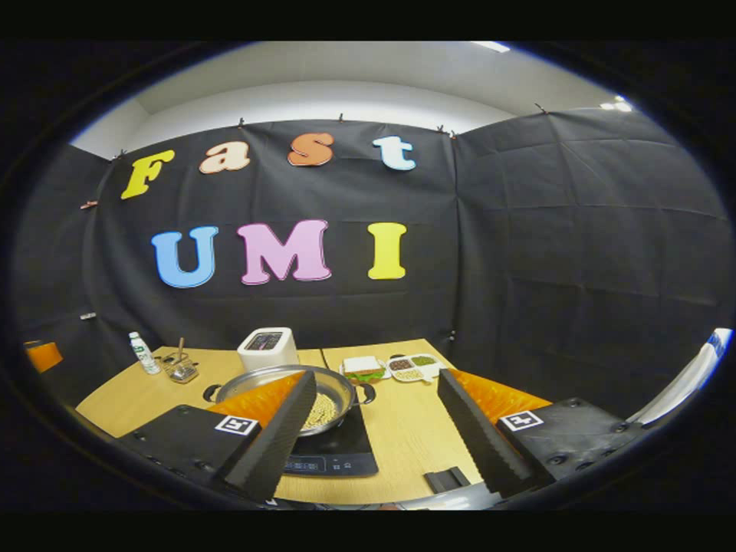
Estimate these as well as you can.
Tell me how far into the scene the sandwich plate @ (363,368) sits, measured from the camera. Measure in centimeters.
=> 59.9 centimeters
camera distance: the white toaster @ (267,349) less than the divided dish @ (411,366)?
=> Yep
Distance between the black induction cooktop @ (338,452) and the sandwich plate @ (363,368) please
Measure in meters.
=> 0.335 meters
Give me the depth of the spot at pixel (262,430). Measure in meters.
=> 0.065 meters
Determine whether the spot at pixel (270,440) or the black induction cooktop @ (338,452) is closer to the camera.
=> The spot at pixel (270,440)
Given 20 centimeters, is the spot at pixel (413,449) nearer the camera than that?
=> Nope
